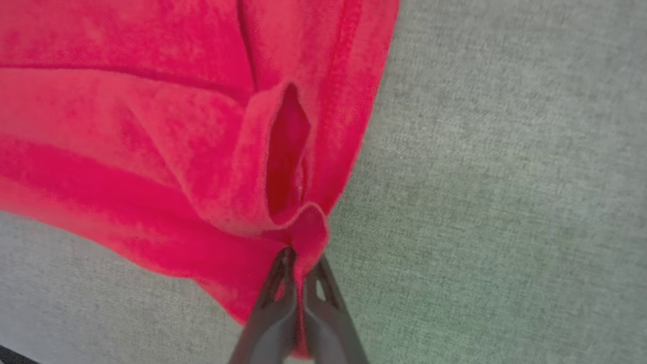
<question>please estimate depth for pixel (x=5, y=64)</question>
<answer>12.4 cm</answer>
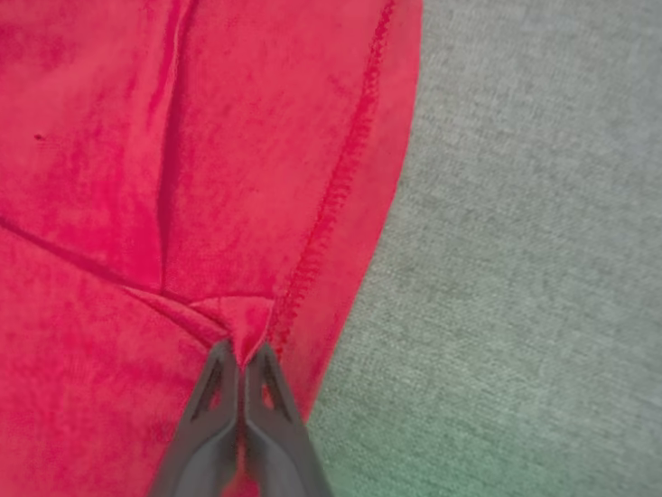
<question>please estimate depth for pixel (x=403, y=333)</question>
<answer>11.4 cm</answer>
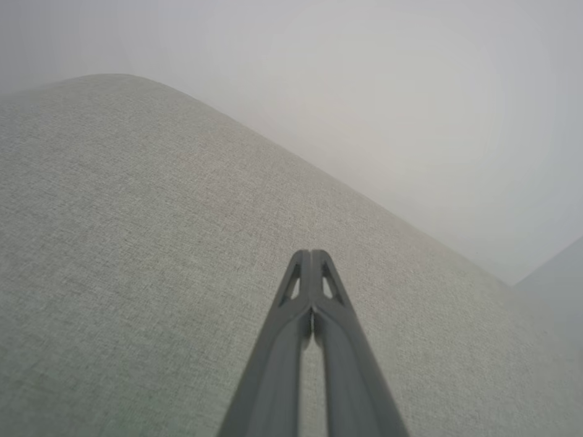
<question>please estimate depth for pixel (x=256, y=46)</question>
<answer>56.2 cm</answer>
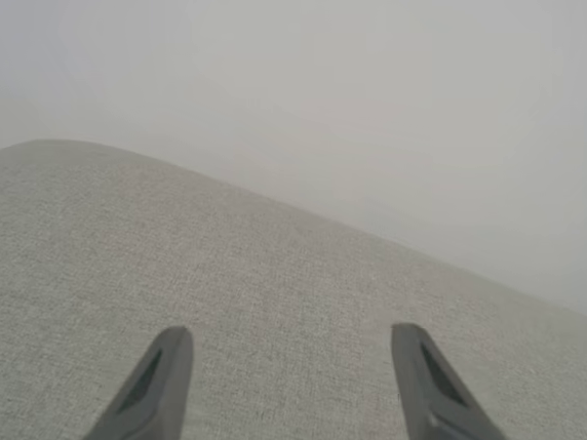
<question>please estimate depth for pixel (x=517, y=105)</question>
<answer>60.5 cm</answer>
